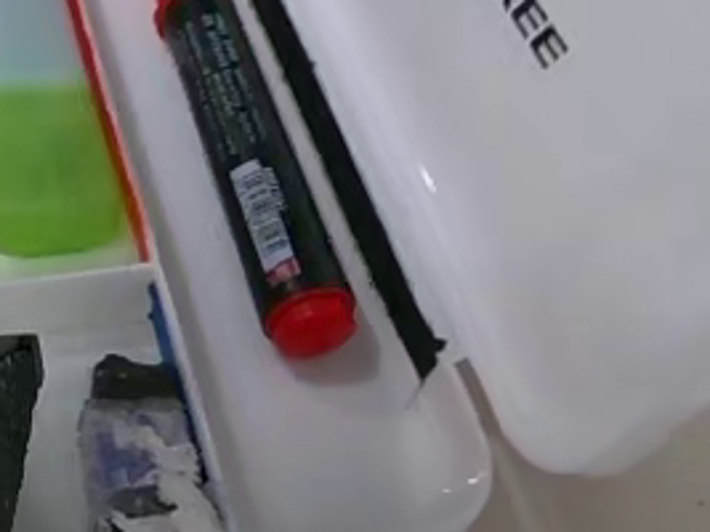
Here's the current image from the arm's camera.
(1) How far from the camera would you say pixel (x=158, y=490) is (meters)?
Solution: 0.163m
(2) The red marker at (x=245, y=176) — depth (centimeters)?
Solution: 20.4cm
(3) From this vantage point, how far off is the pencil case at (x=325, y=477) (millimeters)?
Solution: 184mm
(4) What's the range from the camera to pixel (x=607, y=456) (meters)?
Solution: 0.168m
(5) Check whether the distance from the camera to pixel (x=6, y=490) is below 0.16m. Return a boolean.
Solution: True
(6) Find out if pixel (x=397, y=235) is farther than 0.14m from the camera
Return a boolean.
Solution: True
